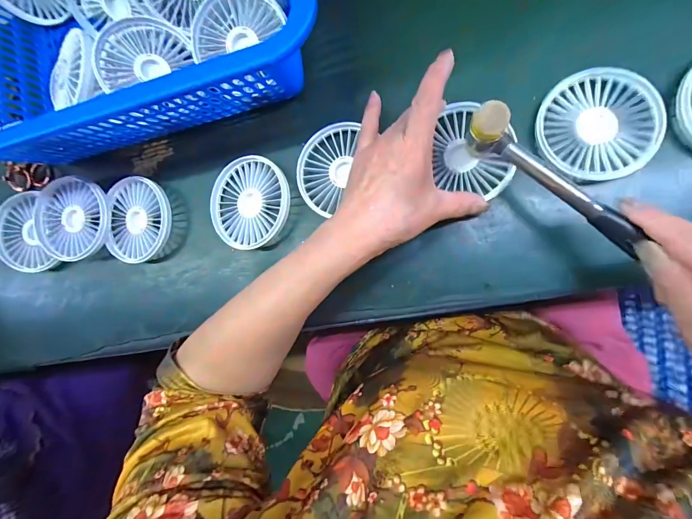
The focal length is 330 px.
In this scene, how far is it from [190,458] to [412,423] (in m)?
0.138

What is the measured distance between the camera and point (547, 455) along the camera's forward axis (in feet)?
0.593

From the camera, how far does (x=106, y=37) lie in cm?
29.2

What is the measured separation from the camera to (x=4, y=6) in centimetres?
35.9

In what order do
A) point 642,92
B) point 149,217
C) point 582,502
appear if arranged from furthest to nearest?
point 149,217, point 642,92, point 582,502

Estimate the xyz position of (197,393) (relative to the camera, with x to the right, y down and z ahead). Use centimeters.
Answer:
(-11.5, 10.3, 25.3)

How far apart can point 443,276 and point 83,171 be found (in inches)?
16.05

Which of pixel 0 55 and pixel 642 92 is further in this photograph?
pixel 0 55

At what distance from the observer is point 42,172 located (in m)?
0.386

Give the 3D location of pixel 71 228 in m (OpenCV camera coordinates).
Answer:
(-0.302, -0.034, 0.361)

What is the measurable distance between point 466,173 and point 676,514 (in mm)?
242

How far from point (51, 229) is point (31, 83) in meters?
0.172

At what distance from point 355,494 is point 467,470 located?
2.40 inches

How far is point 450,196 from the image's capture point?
0.260 metres

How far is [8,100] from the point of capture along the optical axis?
1.169ft

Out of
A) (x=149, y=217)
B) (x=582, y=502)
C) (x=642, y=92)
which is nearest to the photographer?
(x=582, y=502)

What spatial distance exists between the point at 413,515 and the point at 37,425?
0.624 meters

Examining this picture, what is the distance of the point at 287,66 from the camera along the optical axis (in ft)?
0.917

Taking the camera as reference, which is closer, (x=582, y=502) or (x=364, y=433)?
(x=582, y=502)

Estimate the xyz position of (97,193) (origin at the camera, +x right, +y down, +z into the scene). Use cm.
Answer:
(-26.3, -7.0, 34.6)

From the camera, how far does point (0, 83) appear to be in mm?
353

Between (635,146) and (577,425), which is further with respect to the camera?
(635,146)

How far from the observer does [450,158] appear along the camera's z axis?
0.954 feet
